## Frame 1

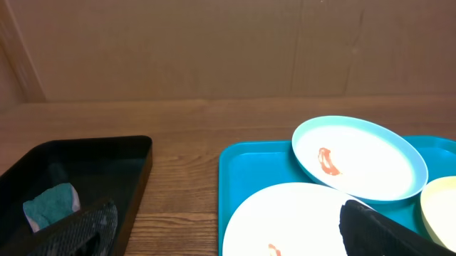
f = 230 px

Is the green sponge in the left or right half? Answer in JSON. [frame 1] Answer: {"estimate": "left"}
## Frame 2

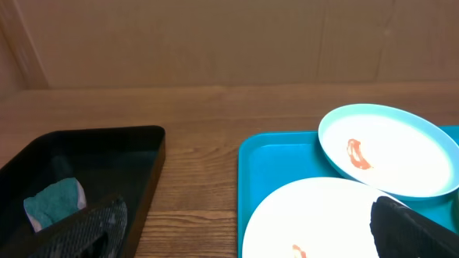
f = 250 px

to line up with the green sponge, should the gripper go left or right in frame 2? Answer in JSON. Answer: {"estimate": "left"}
